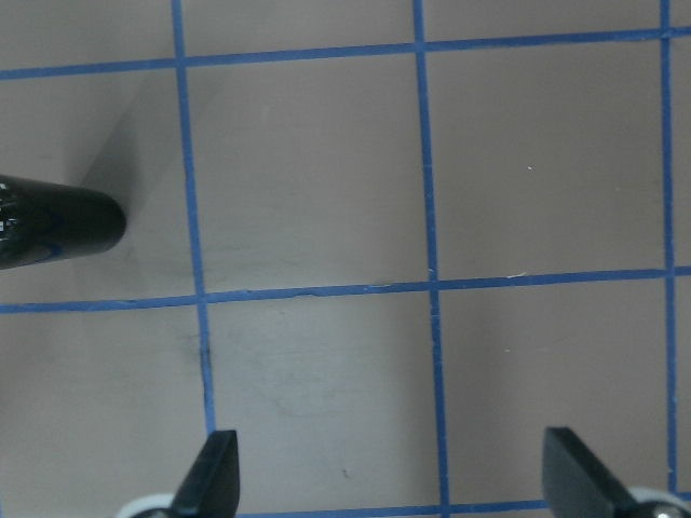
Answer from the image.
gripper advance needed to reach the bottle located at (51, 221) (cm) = 23.0
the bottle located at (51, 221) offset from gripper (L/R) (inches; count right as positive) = -9.5
